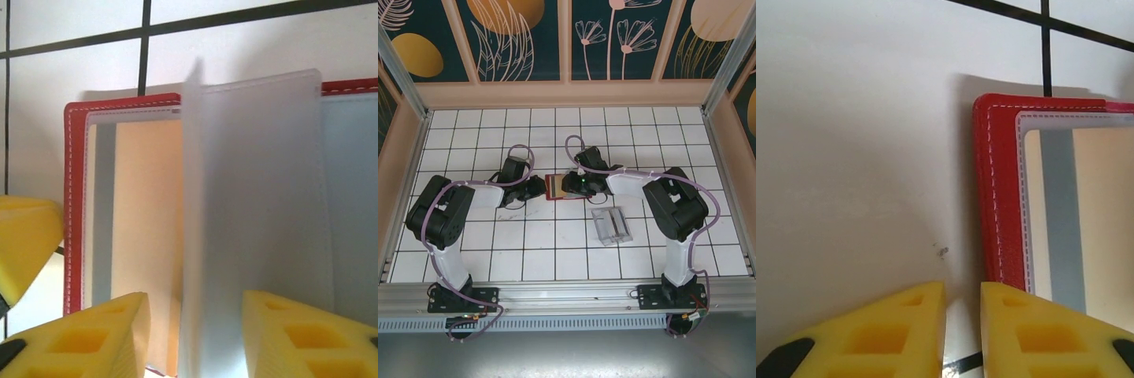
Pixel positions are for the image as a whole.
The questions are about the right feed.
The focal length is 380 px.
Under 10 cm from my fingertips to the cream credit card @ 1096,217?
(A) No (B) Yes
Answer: B
